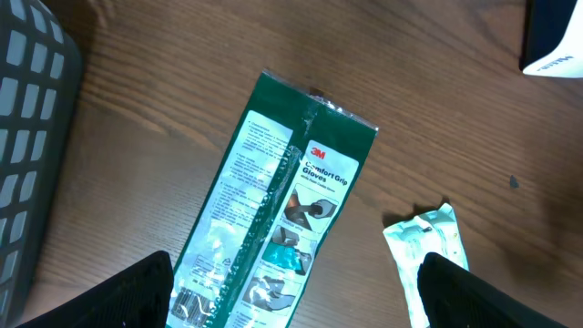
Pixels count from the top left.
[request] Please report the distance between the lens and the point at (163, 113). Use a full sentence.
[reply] Along the camera's viewing axis, the point at (163, 113) is 30.9 cm out.
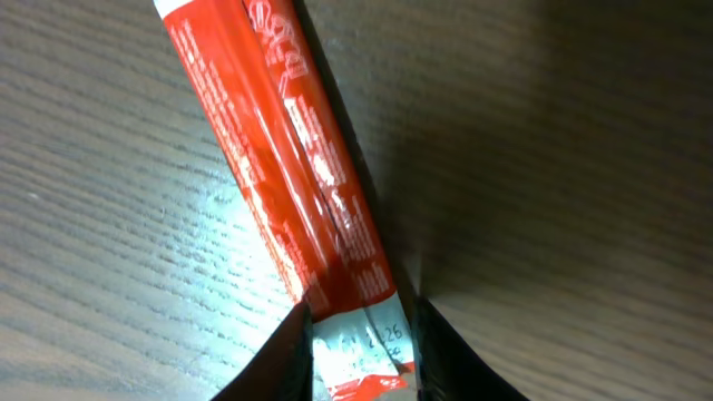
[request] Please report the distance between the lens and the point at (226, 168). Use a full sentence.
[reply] Along the camera's viewing axis, the point at (226, 168) is 10.0 cm out.
